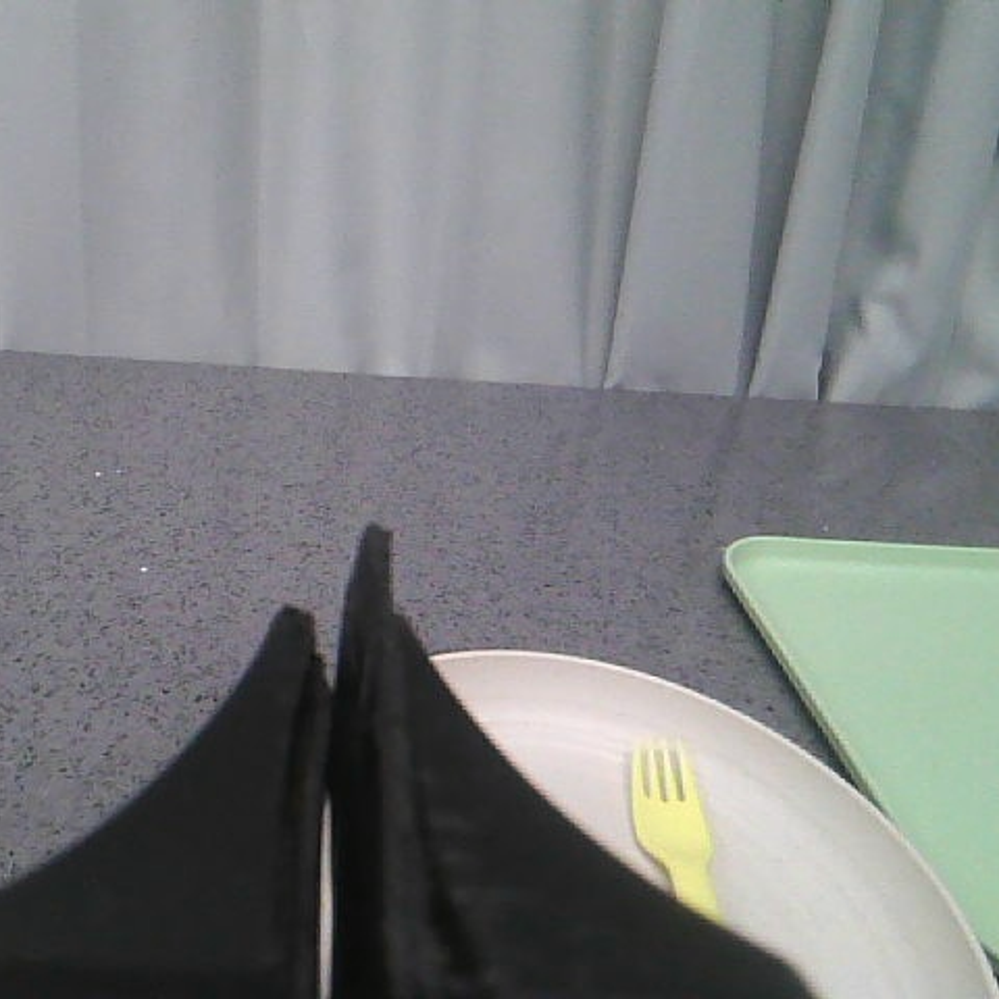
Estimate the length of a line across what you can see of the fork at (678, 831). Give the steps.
Actual size ≈ 2.5 cm
Opposite edges: (639, 842), (706, 825)
Size in the image = sqrt((706 - 639)^2 + (842 - 825)^2) = 69 px
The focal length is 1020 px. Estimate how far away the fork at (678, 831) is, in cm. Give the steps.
Depth = focal length * actual size / size in the image = 1020 * 2.5 / 69 = 37.0 cm
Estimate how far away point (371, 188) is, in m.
0.700
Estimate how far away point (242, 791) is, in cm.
7.9
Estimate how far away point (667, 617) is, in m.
0.493
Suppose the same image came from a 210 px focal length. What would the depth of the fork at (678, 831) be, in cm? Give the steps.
Depth = focal length * actual size / size in the image = 210 * 2.5 / 69 = 7.6 cm
